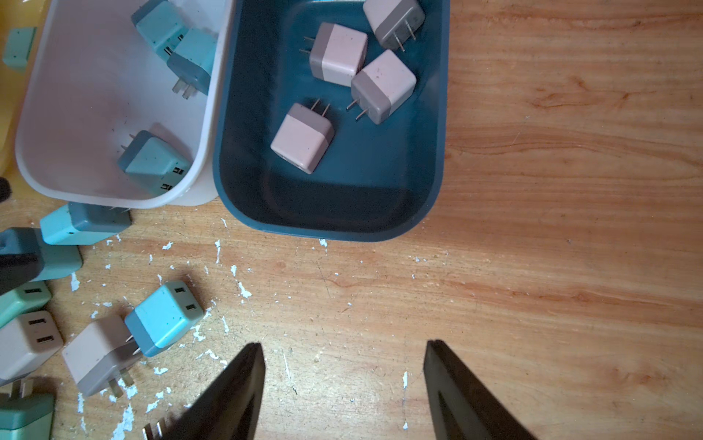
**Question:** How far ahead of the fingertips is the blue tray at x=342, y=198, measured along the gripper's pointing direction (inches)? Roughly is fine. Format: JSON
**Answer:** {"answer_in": 6}

